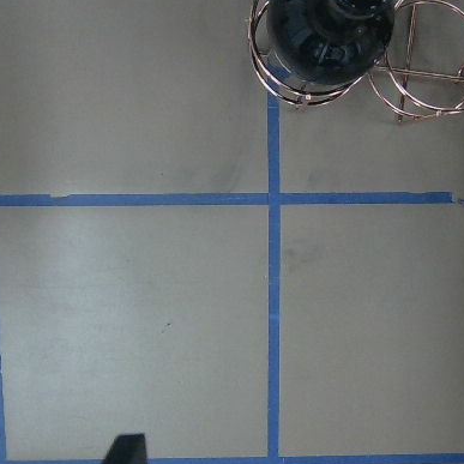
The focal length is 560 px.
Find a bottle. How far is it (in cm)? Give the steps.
Location: (342, 46)
Opposite edges: (267, 17), (392, 17)
Size in the image = 392 - 267 = 125 px
True size ~ 6.7 cm
Depth = focal length * true size / size in the image = 560 * 6.7 / 125 = 30.0 cm
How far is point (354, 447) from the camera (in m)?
0.51
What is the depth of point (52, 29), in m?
0.46
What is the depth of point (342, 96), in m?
0.47
